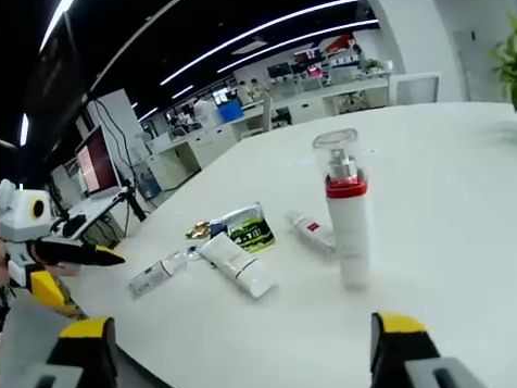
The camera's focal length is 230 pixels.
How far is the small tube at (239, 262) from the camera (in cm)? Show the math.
True size ≈ 4.4 cm
Endpoints: (228, 277), (248, 252)
Apparent size = √((248 − 228)² + (277 − 252)²) = 32 px
Depth = focal length × true size / apparent size = 230 × 4.4 / 32 = 31.6 cm
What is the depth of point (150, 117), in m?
5.39
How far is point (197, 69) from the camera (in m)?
5.00
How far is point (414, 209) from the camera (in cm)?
28.0
